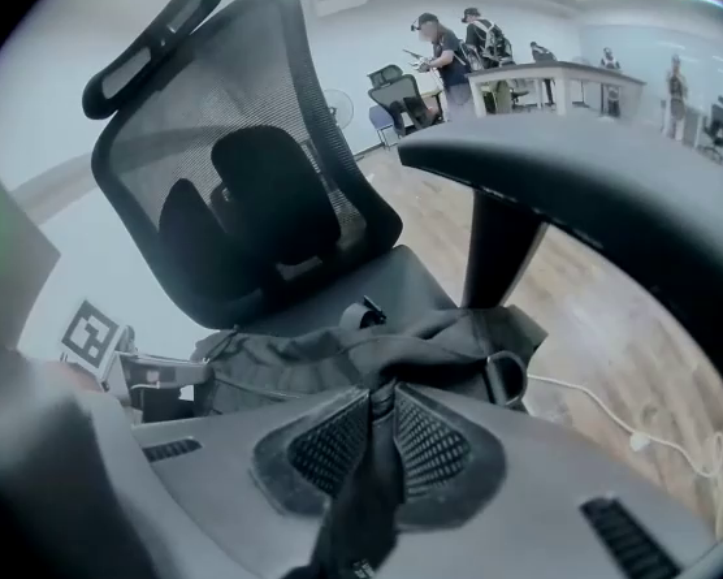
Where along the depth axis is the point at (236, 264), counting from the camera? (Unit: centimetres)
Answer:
~33.6 centimetres
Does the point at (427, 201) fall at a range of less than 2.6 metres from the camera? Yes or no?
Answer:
Yes
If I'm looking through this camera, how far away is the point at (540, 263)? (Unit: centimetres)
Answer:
~65.1 centimetres
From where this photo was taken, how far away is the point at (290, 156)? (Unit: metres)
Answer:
~0.256 metres
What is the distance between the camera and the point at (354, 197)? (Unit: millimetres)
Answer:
~303 millimetres
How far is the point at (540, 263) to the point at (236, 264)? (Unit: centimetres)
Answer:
~105.2 centimetres
